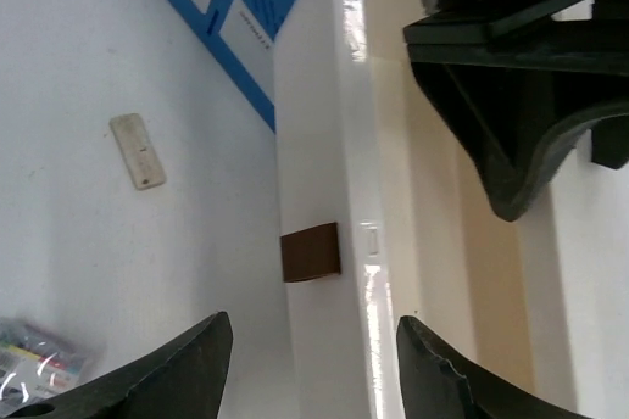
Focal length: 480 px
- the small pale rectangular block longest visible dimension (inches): 2.1
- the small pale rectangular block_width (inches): 0.9
